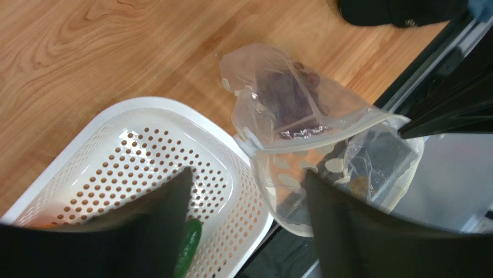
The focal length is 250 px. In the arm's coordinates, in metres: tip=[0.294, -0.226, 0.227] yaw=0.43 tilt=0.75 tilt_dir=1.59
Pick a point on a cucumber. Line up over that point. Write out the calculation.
Cucumber: pixel (190, 239)
Going straight down, the gripper lands at: (204, 133)
Gap right in the image ~ -0.015 m
Gap up in the image ~ -0.157 m
Image right, in the arm's axes = (cos(yaw), sin(yaw)) = (cos(0.43), sin(0.43)) = (0.909, 0.417)
Image up, in the arm's axes = (-sin(yaw), cos(yaw)) = (-0.417, 0.909)
Move = gap right * image right + gap up * image up = -0.015 * (0.909, 0.417) + (-0.157) * (-0.417, 0.909) = (0.052, -0.149) m
Target = tip + move = (0.294, -0.226) + (0.052, -0.149) = (0.346, -0.375) m
Distance to move = sqrt(0.052**2 + (-0.149)**2) = 0.158 m
Already lined up (within 0.02 m)? 0.158 >= 0.02, so no
